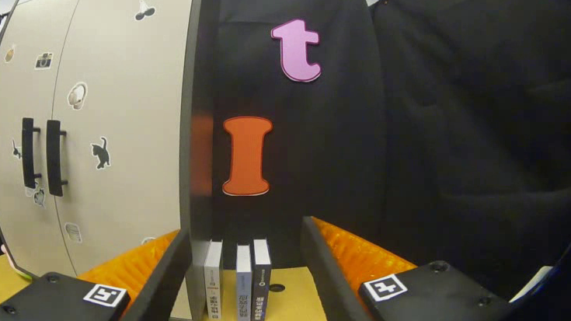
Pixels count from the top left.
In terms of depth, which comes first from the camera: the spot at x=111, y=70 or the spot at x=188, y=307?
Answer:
The spot at x=111, y=70 is closer.
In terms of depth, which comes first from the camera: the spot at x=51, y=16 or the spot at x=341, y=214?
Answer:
The spot at x=51, y=16 is closer.
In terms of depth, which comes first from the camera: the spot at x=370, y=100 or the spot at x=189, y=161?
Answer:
The spot at x=189, y=161 is closer.
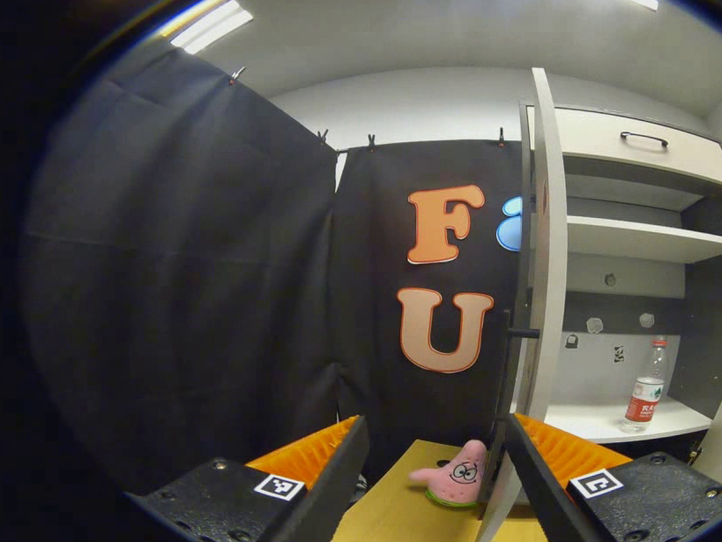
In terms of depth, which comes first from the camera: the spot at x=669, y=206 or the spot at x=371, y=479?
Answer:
The spot at x=669, y=206 is closer.
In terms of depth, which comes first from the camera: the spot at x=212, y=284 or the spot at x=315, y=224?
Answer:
The spot at x=212, y=284 is closer.
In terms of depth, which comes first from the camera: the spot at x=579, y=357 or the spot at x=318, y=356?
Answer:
The spot at x=579, y=357 is closer.
